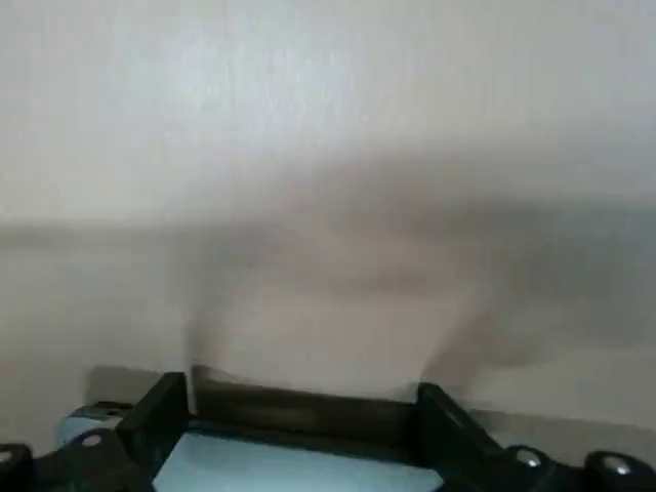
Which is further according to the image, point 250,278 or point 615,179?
point 250,278

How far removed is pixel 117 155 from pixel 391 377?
120 millimetres

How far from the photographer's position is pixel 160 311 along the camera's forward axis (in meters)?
0.146

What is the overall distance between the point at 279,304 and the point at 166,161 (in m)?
0.061

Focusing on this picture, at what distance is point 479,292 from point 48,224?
0.154 metres

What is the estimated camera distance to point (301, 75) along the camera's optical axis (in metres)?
0.118

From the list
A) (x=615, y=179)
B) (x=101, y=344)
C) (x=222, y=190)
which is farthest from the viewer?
(x=101, y=344)

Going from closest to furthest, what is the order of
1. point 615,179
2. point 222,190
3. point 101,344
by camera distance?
point 615,179, point 222,190, point 101,344

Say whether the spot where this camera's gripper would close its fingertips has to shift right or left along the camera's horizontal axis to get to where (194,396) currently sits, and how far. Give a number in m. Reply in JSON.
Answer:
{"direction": "left", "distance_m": 0.044}

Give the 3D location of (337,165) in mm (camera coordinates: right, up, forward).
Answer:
(2, 26, 122)

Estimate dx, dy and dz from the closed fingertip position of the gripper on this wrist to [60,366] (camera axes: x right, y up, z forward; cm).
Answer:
(-10.1, 0.4, 0.4)

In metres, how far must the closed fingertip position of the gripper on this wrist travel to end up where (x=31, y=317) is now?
0.114

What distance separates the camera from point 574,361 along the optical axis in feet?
0.402

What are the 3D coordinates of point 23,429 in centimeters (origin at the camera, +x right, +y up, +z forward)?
(-13.3, -7.7, 17.1)

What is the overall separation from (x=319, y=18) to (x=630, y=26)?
0.082 metres

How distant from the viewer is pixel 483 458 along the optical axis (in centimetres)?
9.0

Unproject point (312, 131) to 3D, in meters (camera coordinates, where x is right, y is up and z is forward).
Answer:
(-0.005, 0.037, 0.121)

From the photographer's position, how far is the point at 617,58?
0.103 m

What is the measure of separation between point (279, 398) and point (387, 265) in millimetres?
64

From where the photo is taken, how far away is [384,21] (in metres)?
0.111

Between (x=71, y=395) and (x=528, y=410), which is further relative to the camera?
(x=71, y=395)

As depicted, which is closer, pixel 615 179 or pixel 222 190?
pixel 615 179

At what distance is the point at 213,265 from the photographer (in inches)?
5.41

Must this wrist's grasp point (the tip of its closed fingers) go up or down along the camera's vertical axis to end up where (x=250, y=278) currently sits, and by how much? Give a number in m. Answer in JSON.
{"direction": "up", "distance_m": 0.042}

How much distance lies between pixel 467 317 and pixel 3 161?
0.173 m

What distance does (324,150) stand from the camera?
0.400 feet

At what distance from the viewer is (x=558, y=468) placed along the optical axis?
9.1 centimetres
